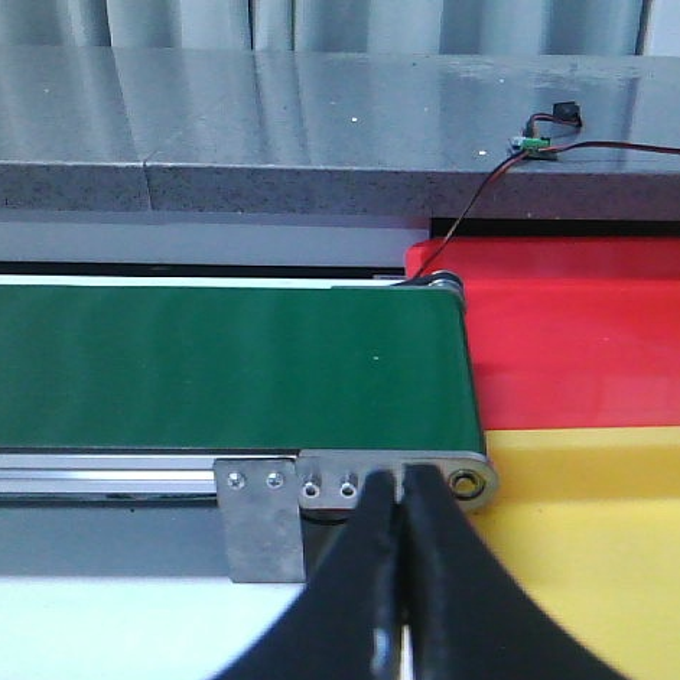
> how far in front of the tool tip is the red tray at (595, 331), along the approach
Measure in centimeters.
38.9
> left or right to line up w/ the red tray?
right
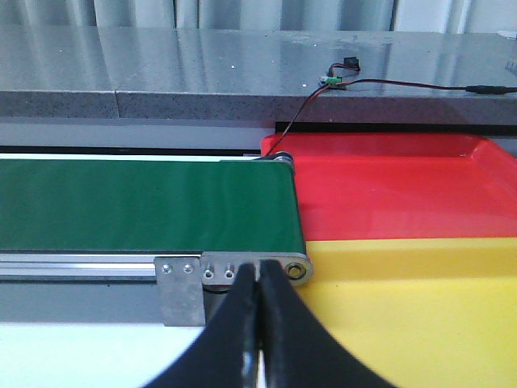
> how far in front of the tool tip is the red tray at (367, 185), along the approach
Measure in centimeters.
38.9
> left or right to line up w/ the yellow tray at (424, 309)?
right
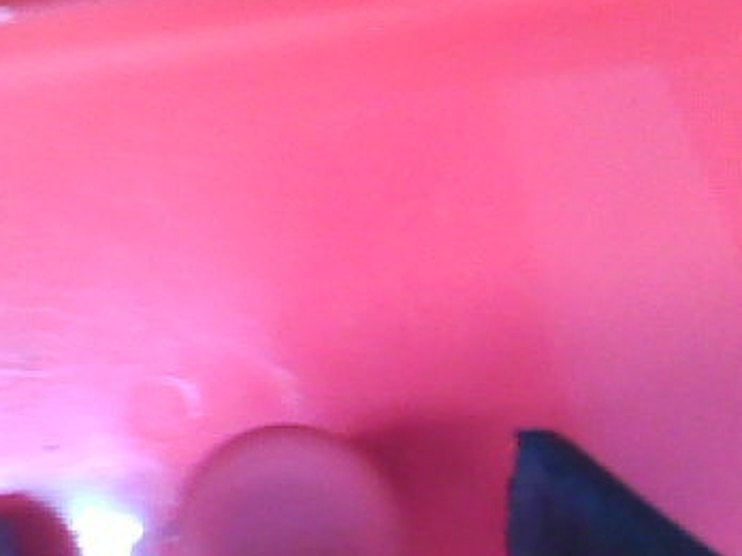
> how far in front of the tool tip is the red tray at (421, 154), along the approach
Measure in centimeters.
15.2
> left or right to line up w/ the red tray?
right
